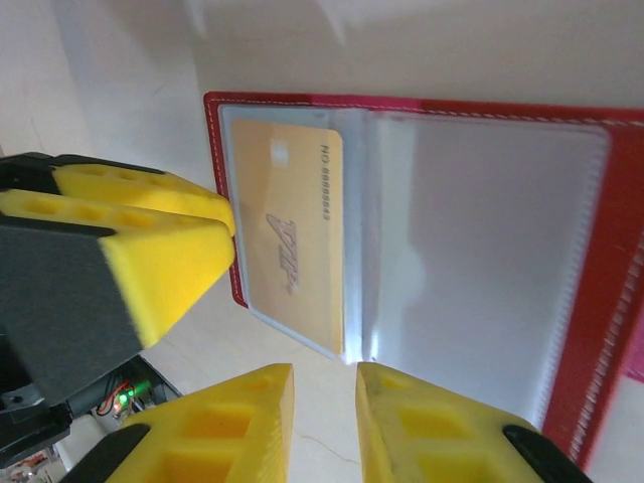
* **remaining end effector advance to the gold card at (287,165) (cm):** 6.5
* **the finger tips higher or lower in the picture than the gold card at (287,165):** lower
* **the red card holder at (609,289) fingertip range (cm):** 6.5
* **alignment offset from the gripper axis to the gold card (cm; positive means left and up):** [1.3, 3.4]
